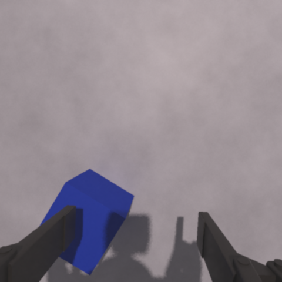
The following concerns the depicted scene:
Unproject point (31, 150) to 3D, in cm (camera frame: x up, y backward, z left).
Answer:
(-1.0, -22.7, 11.7)

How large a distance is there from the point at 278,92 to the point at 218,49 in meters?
0.076

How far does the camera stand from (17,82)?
0.224 meters

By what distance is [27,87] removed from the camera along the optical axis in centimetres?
22.3

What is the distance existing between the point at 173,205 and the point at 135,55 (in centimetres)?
16.5

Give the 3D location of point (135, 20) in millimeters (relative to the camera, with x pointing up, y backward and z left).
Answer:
(124, -209, 5)

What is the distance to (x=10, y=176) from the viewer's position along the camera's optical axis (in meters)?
0.231

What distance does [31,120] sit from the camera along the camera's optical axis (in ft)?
0.738

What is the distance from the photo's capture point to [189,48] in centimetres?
20.5

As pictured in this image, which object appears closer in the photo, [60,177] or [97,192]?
[97,192]

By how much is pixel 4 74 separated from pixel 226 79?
0.233 metres

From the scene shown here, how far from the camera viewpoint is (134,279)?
0.225 meters

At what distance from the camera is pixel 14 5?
220 millimetres

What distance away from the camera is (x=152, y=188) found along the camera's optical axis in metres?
0.217

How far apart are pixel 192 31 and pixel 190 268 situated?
25.3cm
